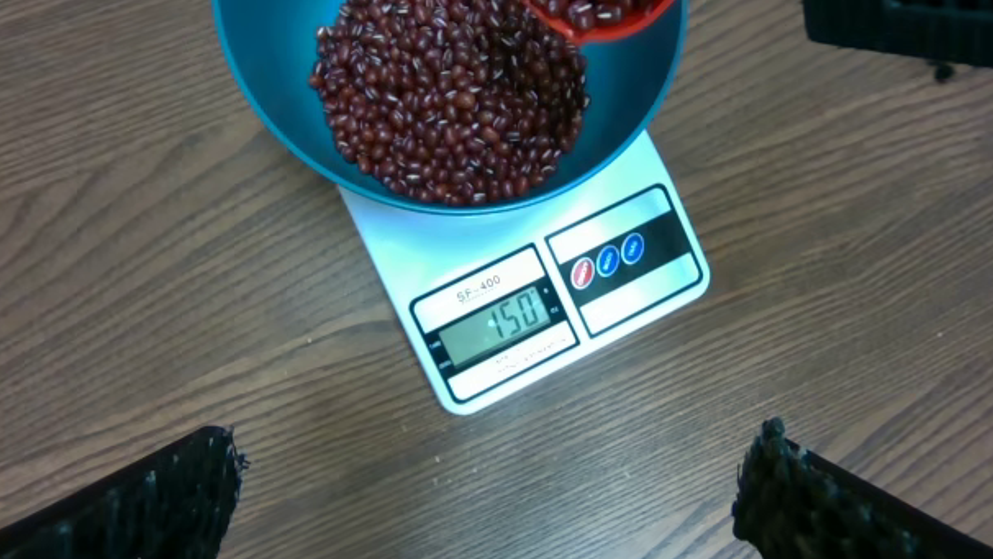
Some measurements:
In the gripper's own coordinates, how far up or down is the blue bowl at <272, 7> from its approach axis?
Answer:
0.074 m up
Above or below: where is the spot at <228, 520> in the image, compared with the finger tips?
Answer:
below
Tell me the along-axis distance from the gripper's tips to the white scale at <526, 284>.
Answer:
0.160 m
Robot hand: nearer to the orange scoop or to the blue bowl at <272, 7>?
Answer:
the orange scoop
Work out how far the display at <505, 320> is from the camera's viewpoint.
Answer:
0.260 m
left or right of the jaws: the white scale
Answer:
right
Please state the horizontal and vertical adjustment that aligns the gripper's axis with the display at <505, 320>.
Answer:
0.004 m right; 0.064 m down
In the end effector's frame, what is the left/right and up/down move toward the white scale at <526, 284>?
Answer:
0.014 m right; 0.048 m down
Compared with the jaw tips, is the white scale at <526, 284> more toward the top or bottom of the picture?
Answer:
top
